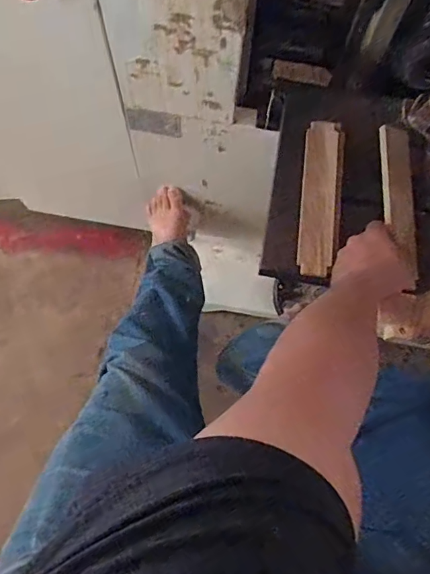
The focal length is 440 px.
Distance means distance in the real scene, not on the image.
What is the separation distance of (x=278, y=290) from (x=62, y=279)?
31.22 inches

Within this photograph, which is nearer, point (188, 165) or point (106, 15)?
point (106, 15)

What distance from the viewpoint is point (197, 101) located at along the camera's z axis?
0.742 m

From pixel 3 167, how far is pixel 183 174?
0.414 meters

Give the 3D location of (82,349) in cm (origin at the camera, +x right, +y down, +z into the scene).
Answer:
(-42.4, 20.1, 141.4)

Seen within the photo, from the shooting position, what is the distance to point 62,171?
3.241ft

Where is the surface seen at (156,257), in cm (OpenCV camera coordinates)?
(-13.8, -6.9, 104.7)

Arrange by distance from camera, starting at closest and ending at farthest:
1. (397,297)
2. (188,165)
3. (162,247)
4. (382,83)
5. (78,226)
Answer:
(397,297)
(382,83)
(188,165)
(162,247)
(78,226)

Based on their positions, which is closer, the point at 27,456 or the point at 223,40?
the point at 223,40

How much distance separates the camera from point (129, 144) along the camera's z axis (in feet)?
2.975

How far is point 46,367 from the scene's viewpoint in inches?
56.08

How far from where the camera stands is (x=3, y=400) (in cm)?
142.7

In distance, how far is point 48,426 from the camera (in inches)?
55.41

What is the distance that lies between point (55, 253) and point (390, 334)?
1.099 metres

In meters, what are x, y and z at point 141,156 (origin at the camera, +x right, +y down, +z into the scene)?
(-0.156, -0.275, 0.936)

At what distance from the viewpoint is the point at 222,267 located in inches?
54.51

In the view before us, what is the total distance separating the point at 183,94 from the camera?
2.391ft

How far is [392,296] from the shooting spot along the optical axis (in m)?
0.596

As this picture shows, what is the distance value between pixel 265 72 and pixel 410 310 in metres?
0.681

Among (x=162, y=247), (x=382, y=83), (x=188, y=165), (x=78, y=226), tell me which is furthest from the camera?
(x=78, y=226)

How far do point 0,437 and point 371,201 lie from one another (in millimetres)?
1336

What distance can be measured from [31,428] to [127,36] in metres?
1.214

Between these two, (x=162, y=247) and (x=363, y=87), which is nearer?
(x=363, y=87)
